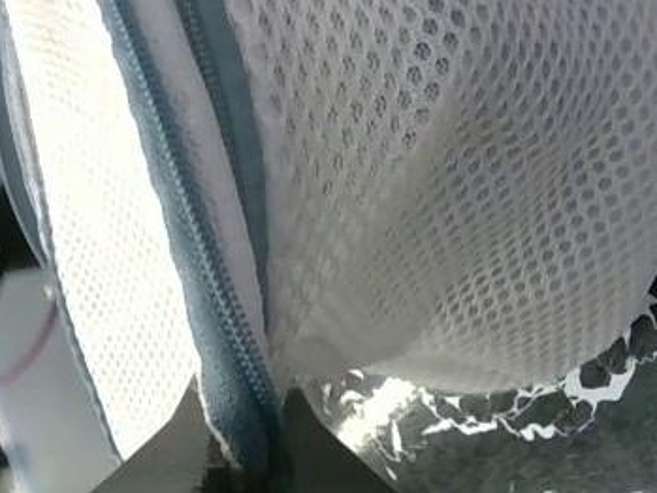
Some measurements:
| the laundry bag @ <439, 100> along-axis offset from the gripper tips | 1.4 cm. |
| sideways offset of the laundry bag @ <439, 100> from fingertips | Right: 3.0 cm. |
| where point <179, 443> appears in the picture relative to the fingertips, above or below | Below. |
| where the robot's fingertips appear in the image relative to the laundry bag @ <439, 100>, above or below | Below. |
